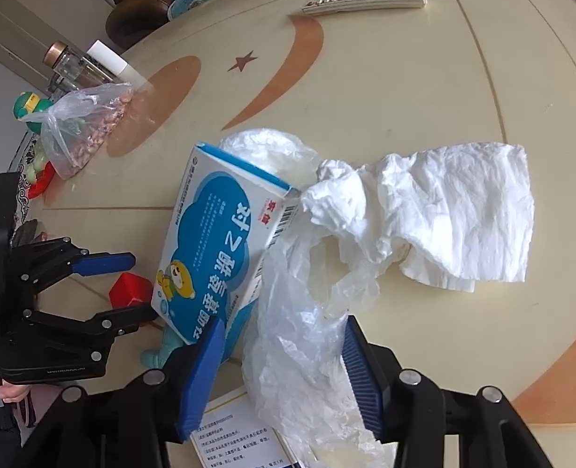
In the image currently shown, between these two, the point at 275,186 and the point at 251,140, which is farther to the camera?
the point at 251,140

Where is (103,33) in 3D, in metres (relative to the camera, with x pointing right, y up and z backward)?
(-1.557, 1.760, -1.640)

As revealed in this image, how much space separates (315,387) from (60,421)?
0.308ft

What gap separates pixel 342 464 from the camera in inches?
4.59

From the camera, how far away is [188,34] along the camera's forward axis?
431mm

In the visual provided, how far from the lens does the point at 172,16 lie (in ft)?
3.000

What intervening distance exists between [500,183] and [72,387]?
0.179m

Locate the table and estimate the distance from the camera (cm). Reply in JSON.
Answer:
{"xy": [448, 88], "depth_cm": 16.6}

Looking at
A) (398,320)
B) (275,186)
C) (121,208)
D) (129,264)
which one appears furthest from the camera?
(121,208)

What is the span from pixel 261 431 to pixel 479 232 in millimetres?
139

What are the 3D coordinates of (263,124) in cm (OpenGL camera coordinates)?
(-2.0, 9.2, -23.0)

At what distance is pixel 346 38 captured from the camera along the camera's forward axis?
230mm

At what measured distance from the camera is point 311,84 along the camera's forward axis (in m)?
0.224

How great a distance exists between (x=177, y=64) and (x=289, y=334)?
0.453m

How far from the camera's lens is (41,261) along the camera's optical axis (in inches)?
6.88

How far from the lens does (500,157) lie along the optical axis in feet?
0.347

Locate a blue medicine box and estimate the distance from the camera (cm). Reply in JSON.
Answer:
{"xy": [214, 257], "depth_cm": 13.3}

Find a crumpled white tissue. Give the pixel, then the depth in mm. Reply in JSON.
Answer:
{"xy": [448, 219], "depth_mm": 102}

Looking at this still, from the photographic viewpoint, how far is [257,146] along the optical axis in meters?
0.169

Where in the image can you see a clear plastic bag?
(308, 347)

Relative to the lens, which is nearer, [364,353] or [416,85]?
[364,353]
